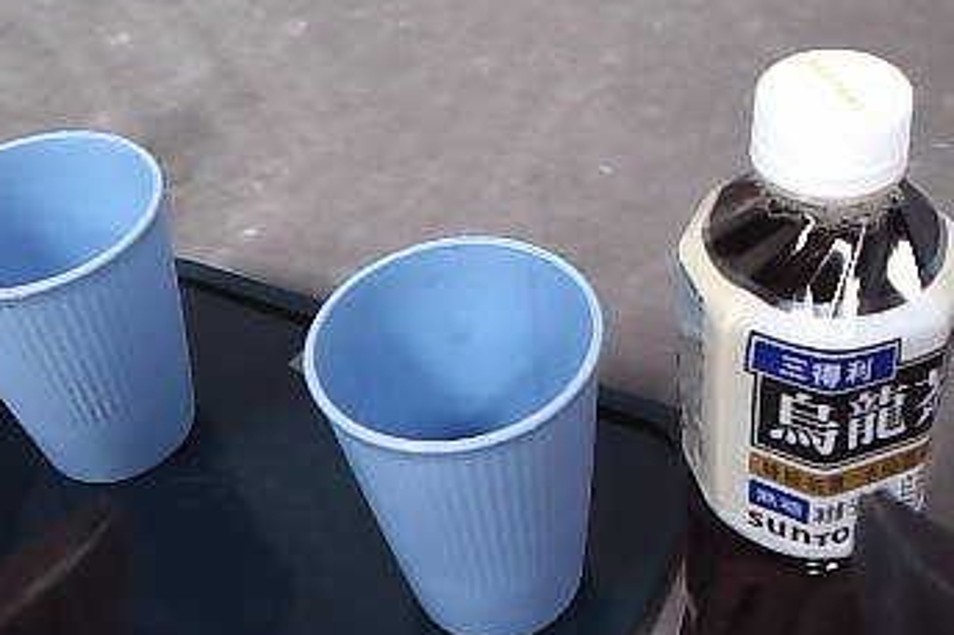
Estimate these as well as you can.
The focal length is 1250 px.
1. fingertips to the cups, forward component along the approach axis only, in centimetres? Digits only.
24.3
2. how much the gripper must go left-right, up-down and front-back for touching the tray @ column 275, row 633, in centimetres? Digits only. Positive means left and up and forward.
[6.8, -18.9, 22.2]
3. How much do the fingers need to go left or right to get in line with the cups, in centimetres? Digits only. Positive means left.
13.0
